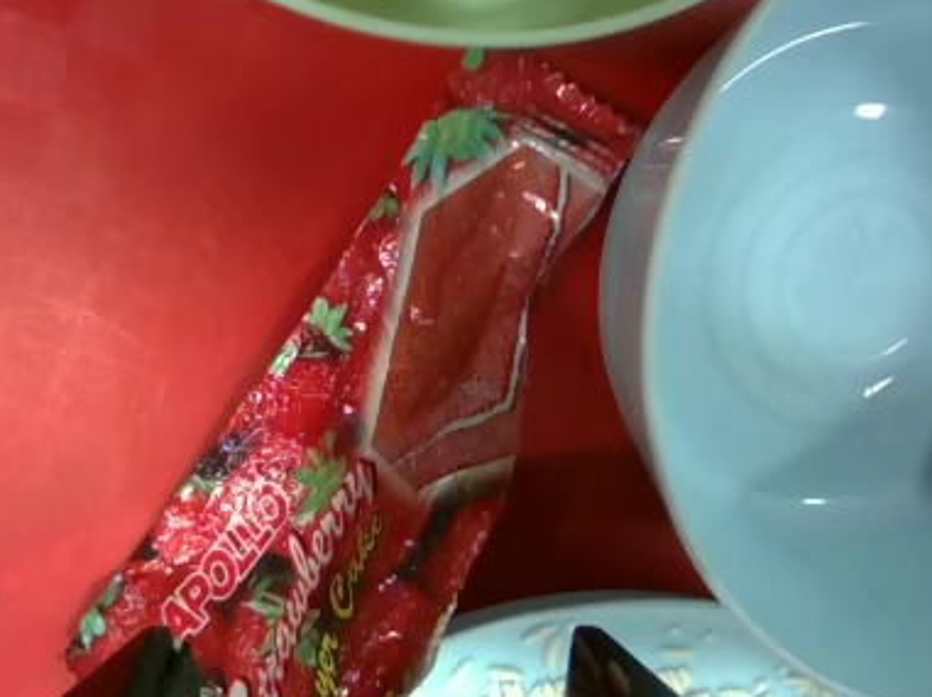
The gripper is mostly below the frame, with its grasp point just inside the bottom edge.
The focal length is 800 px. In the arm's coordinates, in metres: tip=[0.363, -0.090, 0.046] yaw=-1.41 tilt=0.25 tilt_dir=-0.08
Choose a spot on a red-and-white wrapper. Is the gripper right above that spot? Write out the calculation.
Red-and-white wrapper: at (299, 566)
Going straight down, the gripper lands at: (363, 536)
Error right in the picture ≈ -0.011 m
Error up in the picture ≈ -0.007 m
Picture right, in the arm's axes = (cos(yaw), sin(yaw)) = (cos(-1.41), sin(-1.41)) = (0.160, -0.987)
Picture up, in the arm's axes = (-sin(yaw), cos(yaw)) = (0.987, 0.160)
Move = error right × picture right + error up × picture up = -0.011 × (0.160, -0.987) + (-0.007) × (0.987, 0.160) = (-0.009, 0.010) m
Goal = tip + move = (0.363, -0.090) + (-0.009, 0.010) = (0.354, -0.080) m
Distance to move = √((-0.009)² + 0.010²) = 0.013 m
Lined up (within 0.02 m)? 0.013 < 0.02, so yes
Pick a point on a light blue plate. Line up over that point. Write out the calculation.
Light blue plate: at (507, 639)
Going straight down, the gripper lands at: (363, 536)
Error right in the picture ≈ 0.028 m
Error up in the picture ≈ -0.026 m
Picture right, in the arm's axes = (cos(yaw), sin(yaw)) = (cos(-1.41), sin(-1.41)) = (0.160, -0.987)
Picture up, in the arm's axes = (-sin(yaw), cos(yaw)) = (0.987, 0.160)
Move = error right × picture right + error up × picture up = 0.028 × (0.160, -0.987) + (-0.026) × (0.987, 0.160) = (-0.021, -0.032) m
Goal = tip + move = (0.363, -0.090) + (-0.021, -0.032) = (0.342, -0.122) m
Distance to move = √((-0.021)² + (-0.032)²) = 0.038 m
Lined up before moving (within 0.02 m)? 0.038 ≥ 0.02, so no
